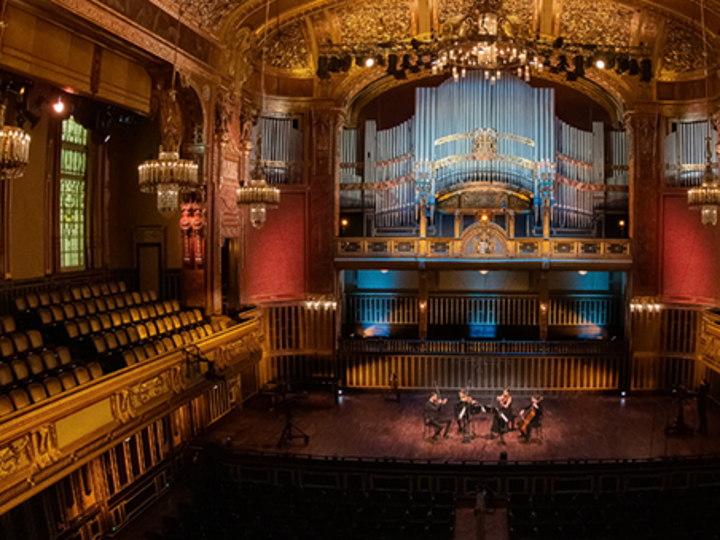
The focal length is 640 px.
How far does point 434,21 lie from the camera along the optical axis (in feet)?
45.2

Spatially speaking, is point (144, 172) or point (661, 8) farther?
point (661, 8)

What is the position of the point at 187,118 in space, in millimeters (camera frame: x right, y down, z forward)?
(-3116, -2847, 13003)

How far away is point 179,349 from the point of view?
11.4 meters

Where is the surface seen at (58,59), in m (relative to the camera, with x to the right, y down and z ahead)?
(-4.26, -3.06, 10.44)

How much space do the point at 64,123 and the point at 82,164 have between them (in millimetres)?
938

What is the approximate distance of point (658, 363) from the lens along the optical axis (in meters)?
13.9

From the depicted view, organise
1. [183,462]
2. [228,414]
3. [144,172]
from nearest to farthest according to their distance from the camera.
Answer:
[144,172] < [183,462] < [228,414]

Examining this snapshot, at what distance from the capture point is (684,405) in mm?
12549

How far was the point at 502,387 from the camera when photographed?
14.6 metres

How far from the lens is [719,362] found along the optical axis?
12.0m

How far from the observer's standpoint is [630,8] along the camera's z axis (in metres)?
12.8

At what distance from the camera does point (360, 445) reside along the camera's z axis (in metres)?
11.3

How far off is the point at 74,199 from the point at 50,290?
2372mm

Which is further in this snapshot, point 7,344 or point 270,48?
point 270,48

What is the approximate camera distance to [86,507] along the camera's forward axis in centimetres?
910

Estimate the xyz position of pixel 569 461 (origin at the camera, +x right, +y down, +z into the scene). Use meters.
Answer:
(3.11, 2.83, 8.96)

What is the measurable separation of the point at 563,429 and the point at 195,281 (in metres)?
7.78

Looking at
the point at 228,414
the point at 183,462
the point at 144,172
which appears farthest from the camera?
the point at 228,414

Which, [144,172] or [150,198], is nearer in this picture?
[144,172]

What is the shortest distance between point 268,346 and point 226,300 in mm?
1730

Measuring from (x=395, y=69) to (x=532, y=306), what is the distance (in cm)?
660

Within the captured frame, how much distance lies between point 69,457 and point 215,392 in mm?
4465
